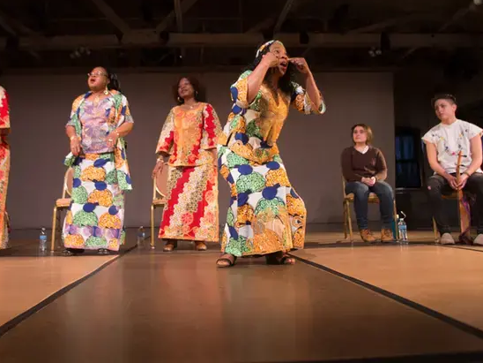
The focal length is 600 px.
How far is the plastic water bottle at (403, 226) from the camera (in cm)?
531.6
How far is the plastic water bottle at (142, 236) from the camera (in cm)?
568.0
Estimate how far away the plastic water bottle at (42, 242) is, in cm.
461.3
